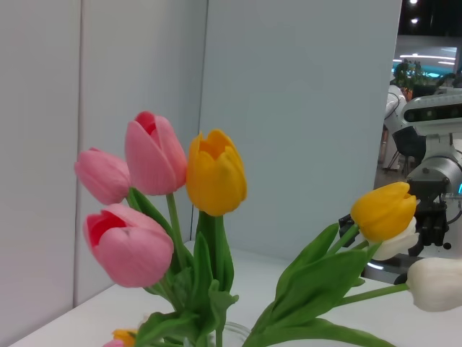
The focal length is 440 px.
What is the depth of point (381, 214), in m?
0.296
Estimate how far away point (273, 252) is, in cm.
103.6
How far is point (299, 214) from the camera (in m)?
0.996
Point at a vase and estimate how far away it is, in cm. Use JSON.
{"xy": [234, 332], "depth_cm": 35.2}
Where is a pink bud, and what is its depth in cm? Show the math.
Position in the image: (102, 171)
Edges: (88, 189), (119, 158)
Apparent size = sqrt((119 - 88)^2 + (189 - 158)^2) = 44 px
Actual size ≈ 3.0 cm
Depth = focal length * actual size / apparent size = 440 * 3.0 / 44 = 30.0 cm
